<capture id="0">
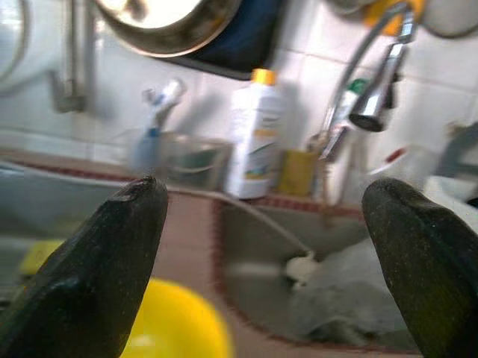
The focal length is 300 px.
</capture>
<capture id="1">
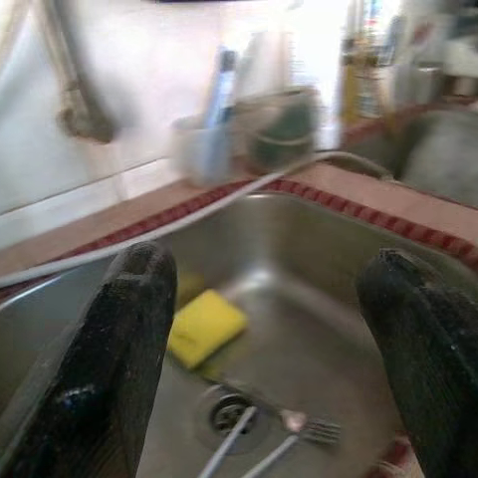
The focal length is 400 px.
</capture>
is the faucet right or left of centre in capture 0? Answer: right
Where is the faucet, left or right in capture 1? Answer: left
